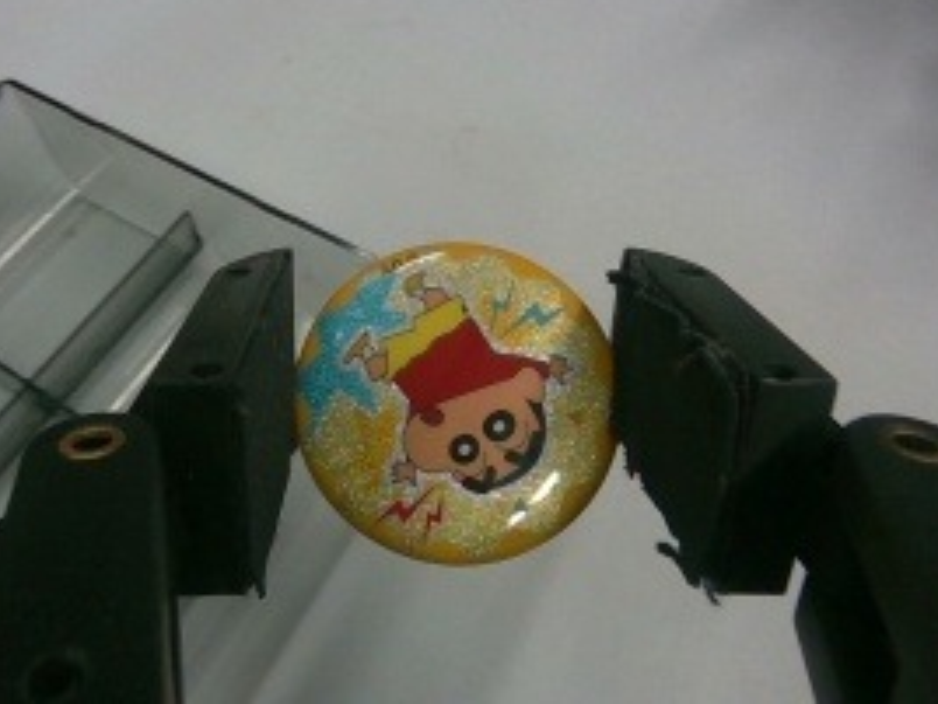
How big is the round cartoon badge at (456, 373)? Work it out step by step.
Actual span ≈ 3.8 cm
Opposite edges: (456, 243), (456, 562)
Apparent span = 562 - 243 = 319 px
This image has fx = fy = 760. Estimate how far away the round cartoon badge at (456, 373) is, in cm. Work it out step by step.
Distance from the camera = focal length × actual span / apparent span = 760 × 3.8 / 319 = 9.1 cm
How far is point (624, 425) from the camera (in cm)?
8.9
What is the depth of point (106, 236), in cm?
23.3
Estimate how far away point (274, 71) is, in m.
0.27
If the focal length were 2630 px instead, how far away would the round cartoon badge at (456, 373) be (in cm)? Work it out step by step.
Distance from the camera = focal length × actual span / apparent span = 2630 × 3.8 / 319 = 31.3 cm
